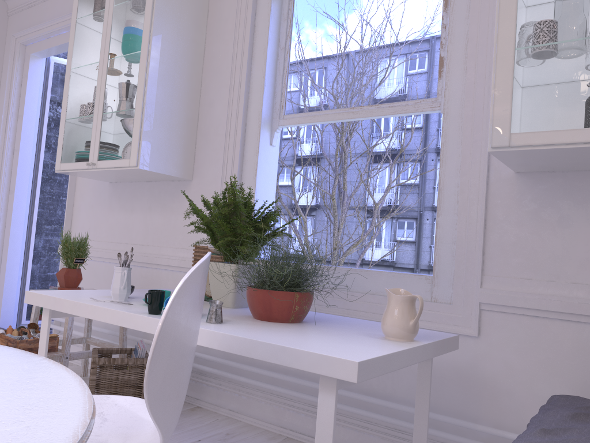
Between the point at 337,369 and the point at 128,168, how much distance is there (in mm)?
1959

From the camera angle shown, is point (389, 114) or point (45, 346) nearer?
point (45, 346)

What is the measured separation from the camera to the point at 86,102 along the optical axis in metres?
3.05

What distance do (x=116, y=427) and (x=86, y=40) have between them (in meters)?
2.65

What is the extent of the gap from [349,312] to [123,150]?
1503 millimetres

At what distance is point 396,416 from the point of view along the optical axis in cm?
216

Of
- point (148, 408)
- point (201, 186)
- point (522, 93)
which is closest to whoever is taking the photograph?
point (148, 408)

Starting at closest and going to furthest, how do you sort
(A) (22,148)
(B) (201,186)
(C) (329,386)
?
(C) (329,386), (B) (201,186), (A) (22,148)

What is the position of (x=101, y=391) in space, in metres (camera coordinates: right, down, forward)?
(-0.94, 0.83, 2.49)

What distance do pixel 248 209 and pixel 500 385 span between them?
3.89 feet

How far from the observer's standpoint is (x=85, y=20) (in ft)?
10.3

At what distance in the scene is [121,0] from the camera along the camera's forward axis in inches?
116

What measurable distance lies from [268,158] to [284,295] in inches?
52.4

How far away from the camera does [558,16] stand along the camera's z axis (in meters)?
1.58

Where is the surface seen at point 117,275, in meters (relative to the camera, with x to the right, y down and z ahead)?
(-0.68, 0.21, 1.95)

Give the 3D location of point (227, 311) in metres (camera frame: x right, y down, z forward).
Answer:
(-0.25, 0.34, 1.91)

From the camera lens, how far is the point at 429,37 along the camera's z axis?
240cm

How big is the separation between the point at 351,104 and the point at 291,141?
4275mm

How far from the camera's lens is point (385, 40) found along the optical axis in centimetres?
254

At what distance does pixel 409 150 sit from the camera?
19.2 feet

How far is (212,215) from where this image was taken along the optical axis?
199cm

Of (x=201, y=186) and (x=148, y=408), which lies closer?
(x=148, y=408)

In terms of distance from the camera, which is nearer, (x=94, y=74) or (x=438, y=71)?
(x=438, y=71)
